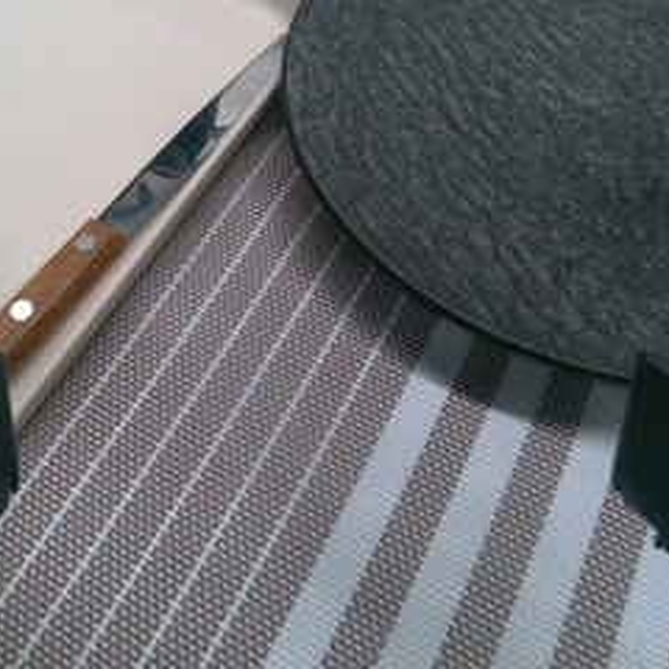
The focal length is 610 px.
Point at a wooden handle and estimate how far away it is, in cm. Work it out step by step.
Position in the image: (54, 291)
Edges: (26, 282), (63, 317)
Size in pixels = √((63 − 26)² + (317 − 282)²) = 51 px
True size ≈ 1.5 cm
Depth = focal length × true size / size in pixels = 610 × 1.5 / 51 = 17.9 cm
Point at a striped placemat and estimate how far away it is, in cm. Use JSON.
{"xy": [316, 497], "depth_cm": 15.6}
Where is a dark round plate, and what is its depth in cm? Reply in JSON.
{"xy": [575, 154], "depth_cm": 18.7}
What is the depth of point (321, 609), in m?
0.144
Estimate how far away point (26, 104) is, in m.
0.220
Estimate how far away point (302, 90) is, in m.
0.189
